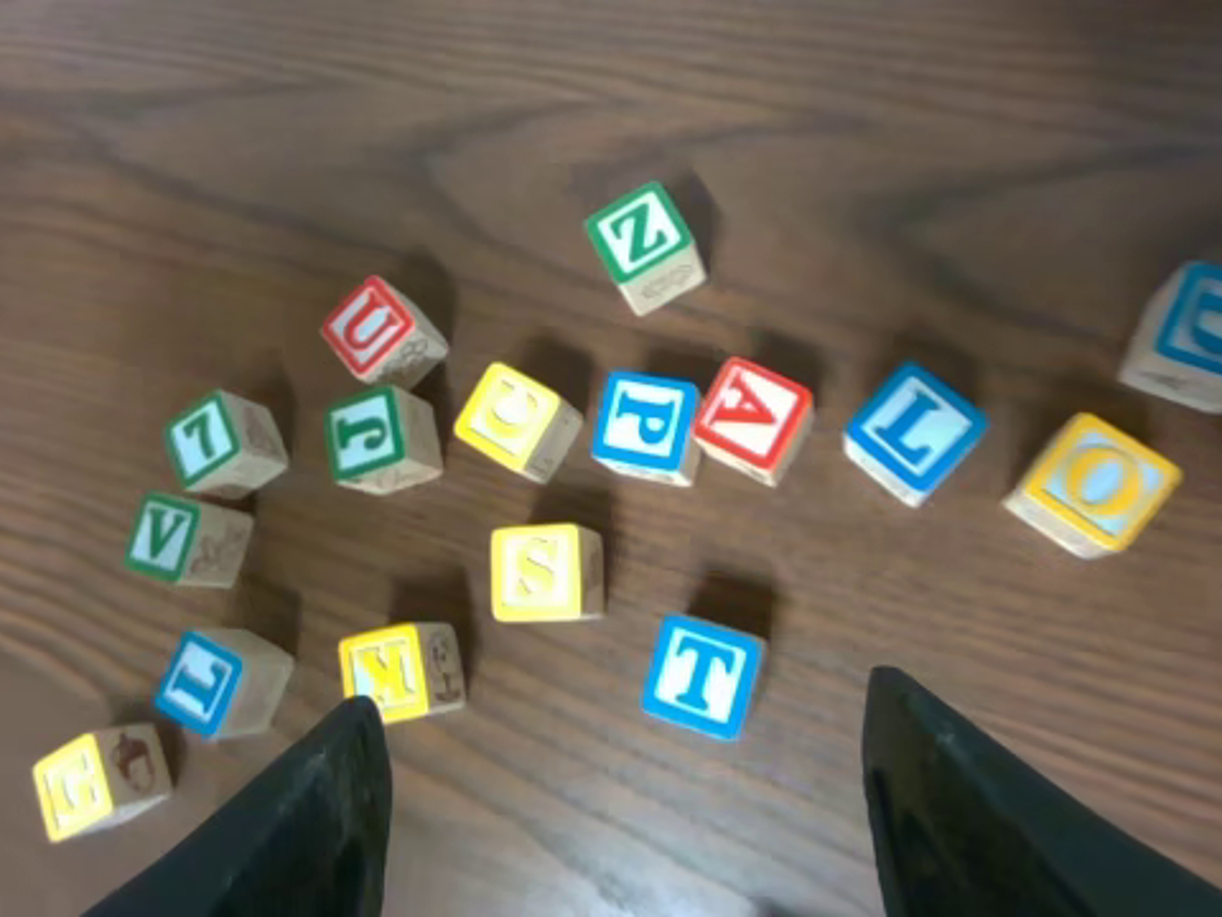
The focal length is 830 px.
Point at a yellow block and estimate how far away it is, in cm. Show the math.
Position in the image: (510, 411)
Endpoints: (484, 455), (529, 377)
Apparent size = √((529 − 484)² + (455 − 377)²) = 90 px
True size ≈ 3.1 cm
Distance from the camera = focal length × true size ÷ apparent size = 830 × 3.1 ÷ 90 = 28.6 cm
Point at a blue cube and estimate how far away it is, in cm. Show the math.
Position in the image: (917, 429)
Endpoints: (874, 477), (951, 389)
Apparent size = √((951 − 874)² + (477 − 389)²) = 117 px
True size ≈ 3.4 cm
Distance from the camera = focal length × true size ÷ apparent size = 830 × 3.4 ÷ 117 = 24.1 cm
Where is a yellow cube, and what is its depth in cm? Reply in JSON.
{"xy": [1098, 485], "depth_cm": 22.9}
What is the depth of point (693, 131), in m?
0.32
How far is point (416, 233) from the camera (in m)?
0.35
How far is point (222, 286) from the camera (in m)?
0.37
